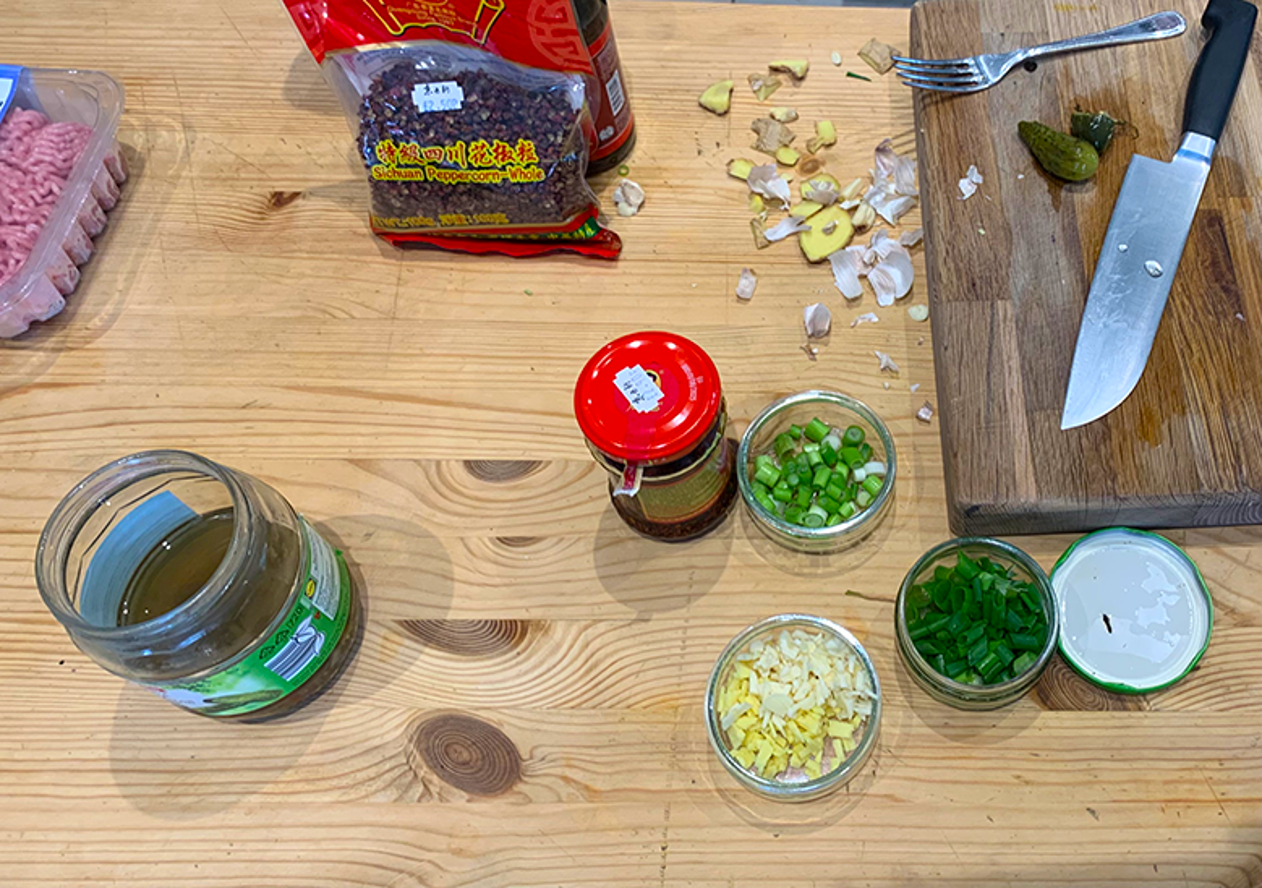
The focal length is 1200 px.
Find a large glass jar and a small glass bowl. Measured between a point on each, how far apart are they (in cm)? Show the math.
Large glass jar: pixel (198, 587), depth ≈ 56.3 cm
Small glass bowl: pixel (775, 785), depth ≈ 56.6 cm
Gap across the image ≈ 28.6 cm
Depth gap = 56.6 - 56.3 = 0.3 cm
Distance = sqrt(gap across the image^2 + depth gap^2) = sqrt(28.6^2 + 0.3^2) = 28.6 cm
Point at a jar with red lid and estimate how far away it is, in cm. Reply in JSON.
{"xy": [660, 433], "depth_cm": 54.2}
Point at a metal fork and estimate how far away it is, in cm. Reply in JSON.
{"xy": [1008, 60], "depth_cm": 68.7}
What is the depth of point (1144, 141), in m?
0.665
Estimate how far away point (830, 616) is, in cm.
61.7
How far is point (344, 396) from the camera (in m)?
0.680
